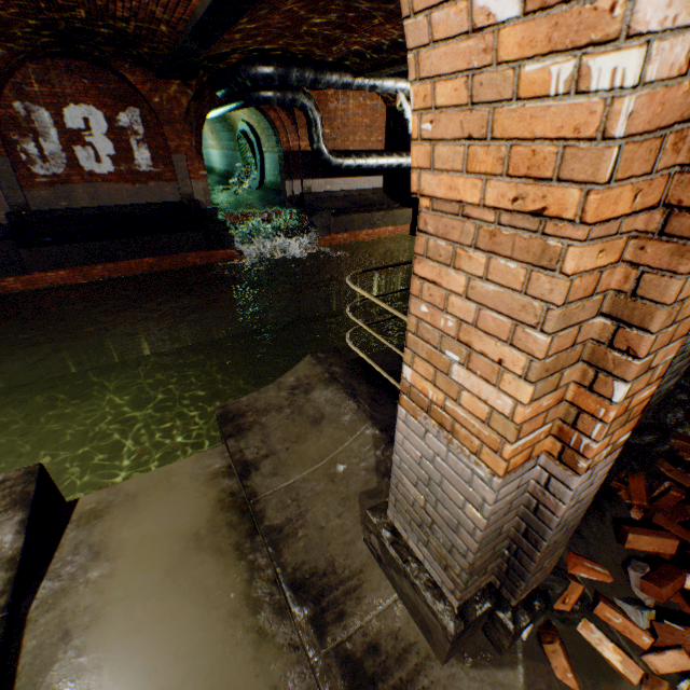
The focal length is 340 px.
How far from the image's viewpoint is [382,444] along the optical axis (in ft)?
10.5

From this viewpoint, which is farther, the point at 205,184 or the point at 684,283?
the point at 205,184

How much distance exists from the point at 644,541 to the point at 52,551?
4576 millimetres

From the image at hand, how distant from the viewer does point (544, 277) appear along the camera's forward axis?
1029mm

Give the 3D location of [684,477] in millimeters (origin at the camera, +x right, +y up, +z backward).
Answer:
(2589, -1009, -2635)

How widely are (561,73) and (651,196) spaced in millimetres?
409

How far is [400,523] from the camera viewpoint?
2291 mm

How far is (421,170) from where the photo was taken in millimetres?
1297

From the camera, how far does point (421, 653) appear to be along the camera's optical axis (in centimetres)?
209

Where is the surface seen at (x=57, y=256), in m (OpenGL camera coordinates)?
(-8.58, 2.66, -10.30)

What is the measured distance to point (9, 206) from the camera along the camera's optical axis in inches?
429

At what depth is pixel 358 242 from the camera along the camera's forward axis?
15391 mm

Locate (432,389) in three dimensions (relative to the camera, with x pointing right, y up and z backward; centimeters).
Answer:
(42, -21, -163)

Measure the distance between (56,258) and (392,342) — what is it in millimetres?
12183

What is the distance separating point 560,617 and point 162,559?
9.32 feet

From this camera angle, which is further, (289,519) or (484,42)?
(289,519)

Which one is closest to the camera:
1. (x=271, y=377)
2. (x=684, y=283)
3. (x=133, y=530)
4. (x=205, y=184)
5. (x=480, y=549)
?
(x=684, y=283)

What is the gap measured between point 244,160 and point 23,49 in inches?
484

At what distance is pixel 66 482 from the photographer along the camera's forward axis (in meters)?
9.21

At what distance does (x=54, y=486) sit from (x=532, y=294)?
4.61 metres

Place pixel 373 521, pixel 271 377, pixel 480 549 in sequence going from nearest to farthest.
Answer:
1. pixel 480 549
2. pixel 373 521
3. pixel 271 377

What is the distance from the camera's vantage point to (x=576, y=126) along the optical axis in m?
0.82

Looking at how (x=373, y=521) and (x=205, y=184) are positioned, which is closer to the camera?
(x=373, y=521)
